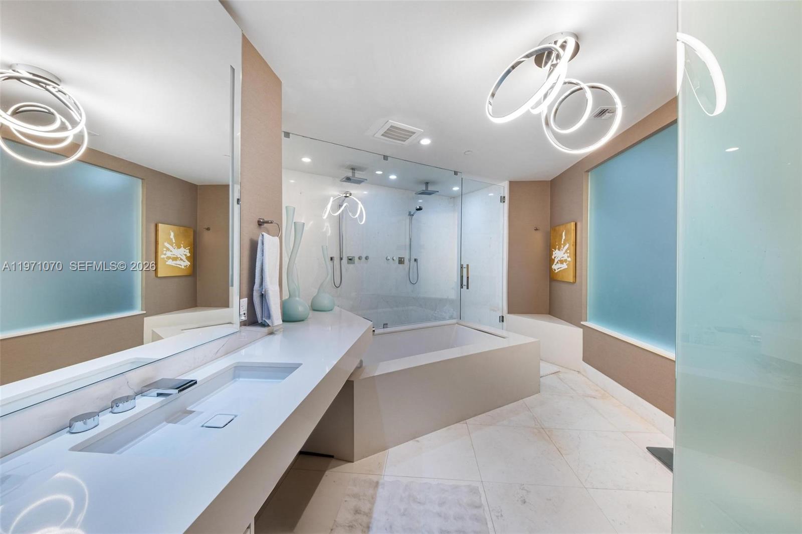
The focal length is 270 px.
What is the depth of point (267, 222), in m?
1.54
